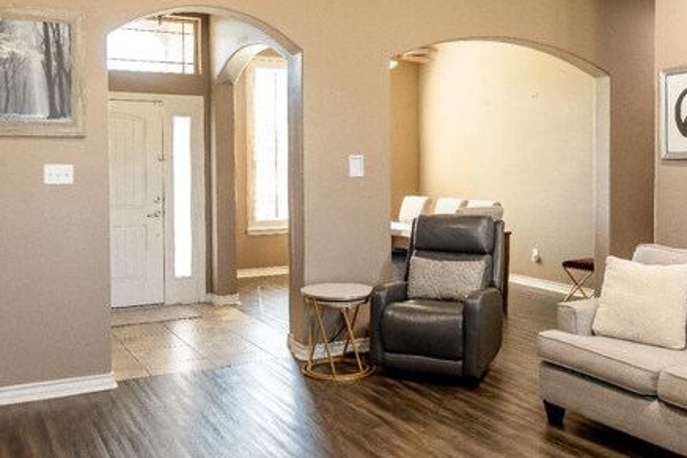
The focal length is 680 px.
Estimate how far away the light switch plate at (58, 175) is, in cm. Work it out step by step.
Edge pixels: (43, 174), (74, 174)
Physical size: about 19.0 cm
Apparent size = 74 - 43 = 31 px
Depth = focal length * physical size / apparent size = 680 * 19.0 / 31 = 416.8 cm
